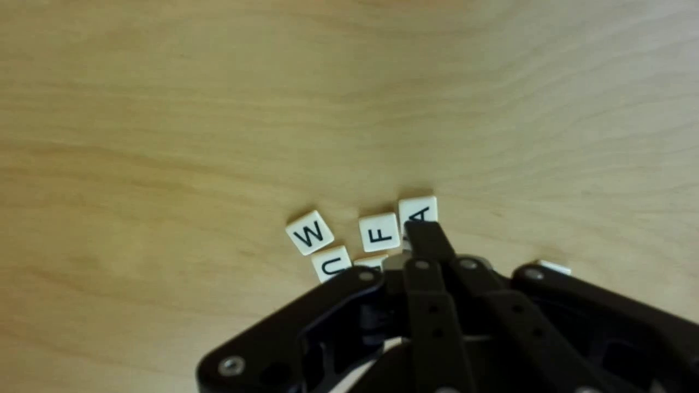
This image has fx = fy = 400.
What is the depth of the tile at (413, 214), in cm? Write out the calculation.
Physical span ~ 1.9 cm
Endpoints: (399, 217), (437, 211)
Span in pixels = sqrt((437 - 399)**2 + (217 - 211)**2) = 38 px
Distance from the camera = focal length * physical span / span in pixels = 400 * 1.9 / 38 = 20.0 cm
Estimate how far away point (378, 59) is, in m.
0.172
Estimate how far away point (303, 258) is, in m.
0.210
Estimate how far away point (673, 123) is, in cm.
18.6
